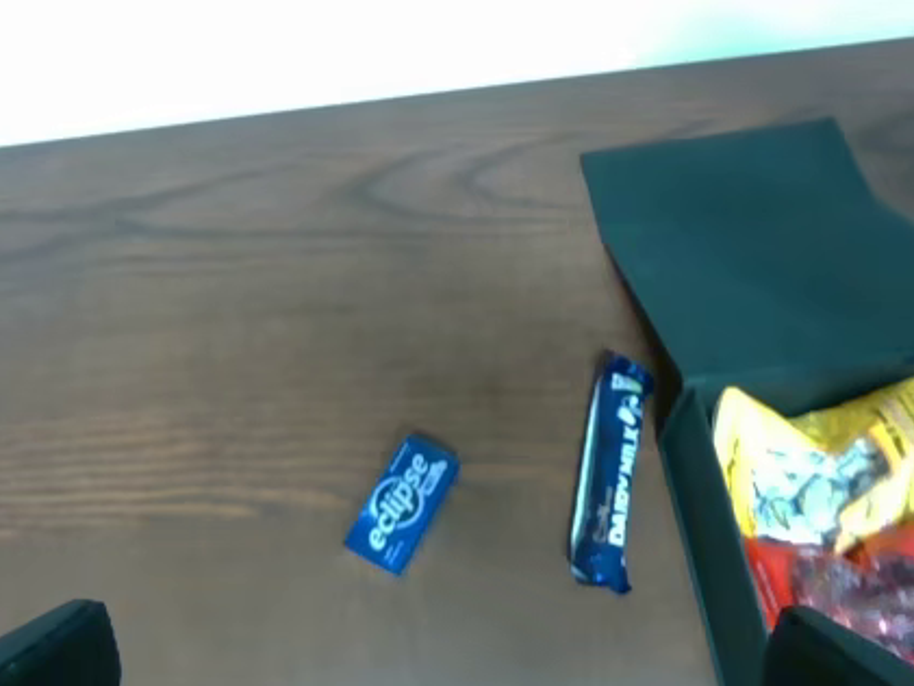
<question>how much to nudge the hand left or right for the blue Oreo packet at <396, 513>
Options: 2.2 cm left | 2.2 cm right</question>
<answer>2.2 cm left</answer>
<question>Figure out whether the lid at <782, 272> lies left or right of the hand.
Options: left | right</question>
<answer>right</answer>
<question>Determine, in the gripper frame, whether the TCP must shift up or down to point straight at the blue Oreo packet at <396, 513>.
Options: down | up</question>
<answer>down</answer>
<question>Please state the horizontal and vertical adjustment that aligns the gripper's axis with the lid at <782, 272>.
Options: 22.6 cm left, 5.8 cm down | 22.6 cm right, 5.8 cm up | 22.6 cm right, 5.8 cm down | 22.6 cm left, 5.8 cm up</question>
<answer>22.6 cm right, 5.8 cm down</answer>
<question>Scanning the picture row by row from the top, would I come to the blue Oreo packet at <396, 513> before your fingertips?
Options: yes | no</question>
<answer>yes</answer>
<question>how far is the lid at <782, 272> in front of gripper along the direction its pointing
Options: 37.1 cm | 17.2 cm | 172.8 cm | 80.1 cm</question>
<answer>37.1 cm</answer>
